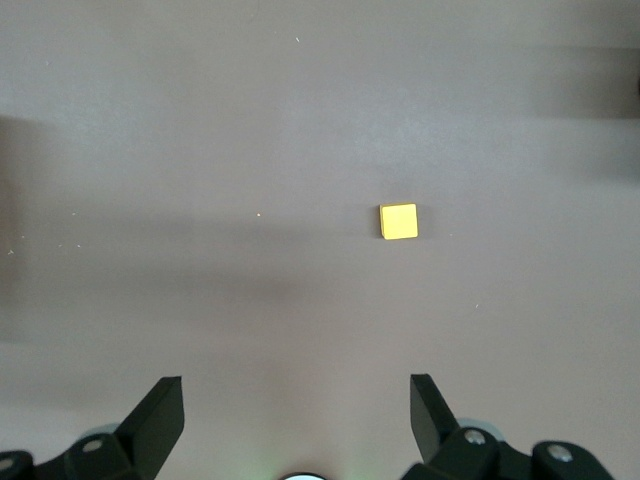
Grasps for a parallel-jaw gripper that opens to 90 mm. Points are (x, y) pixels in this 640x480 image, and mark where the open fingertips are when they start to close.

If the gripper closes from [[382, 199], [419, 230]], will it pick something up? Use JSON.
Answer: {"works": true}

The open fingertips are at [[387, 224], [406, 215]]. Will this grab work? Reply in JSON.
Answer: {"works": false, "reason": "too_narrow"}

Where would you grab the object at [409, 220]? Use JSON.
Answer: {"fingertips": [[373, 221], [419, 217]]}

